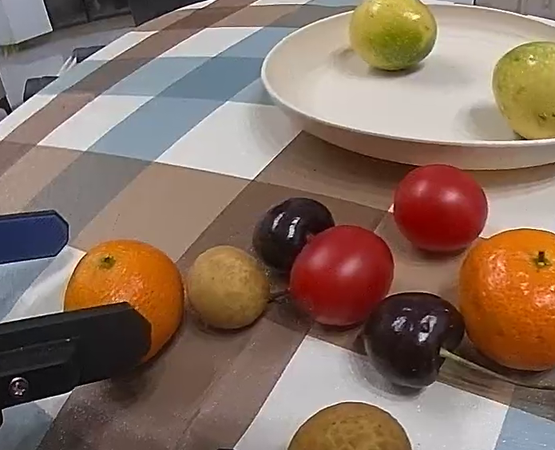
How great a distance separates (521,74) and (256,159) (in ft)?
0.411

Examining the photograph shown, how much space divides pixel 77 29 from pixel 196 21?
2.601 m

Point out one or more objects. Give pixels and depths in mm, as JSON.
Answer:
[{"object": "cherry", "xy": [413, 339], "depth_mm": 119}]

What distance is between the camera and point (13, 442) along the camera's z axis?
0.143 m

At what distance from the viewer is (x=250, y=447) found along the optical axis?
125 mm

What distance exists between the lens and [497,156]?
0.564 ft

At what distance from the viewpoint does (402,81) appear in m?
0.270

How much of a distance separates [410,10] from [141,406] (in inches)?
9.14

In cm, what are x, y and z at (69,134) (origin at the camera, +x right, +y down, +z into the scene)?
(-14.5, -6.8, 31.7)

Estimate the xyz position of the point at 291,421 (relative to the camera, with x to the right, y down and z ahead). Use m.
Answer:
(0.003, 0.054, 0.129)

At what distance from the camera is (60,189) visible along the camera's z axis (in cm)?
26.0

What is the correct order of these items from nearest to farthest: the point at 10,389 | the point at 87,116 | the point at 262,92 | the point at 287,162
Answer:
the point at 10,389
the point at 287,162
the point at 262,92
the point at 87,116

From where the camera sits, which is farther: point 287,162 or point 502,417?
point 287,162

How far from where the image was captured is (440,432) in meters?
0.116

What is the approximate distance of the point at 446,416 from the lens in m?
0.120

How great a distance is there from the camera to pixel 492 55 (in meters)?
0.282

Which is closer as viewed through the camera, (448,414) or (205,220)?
(448,414)

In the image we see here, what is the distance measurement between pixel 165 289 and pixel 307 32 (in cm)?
20.9
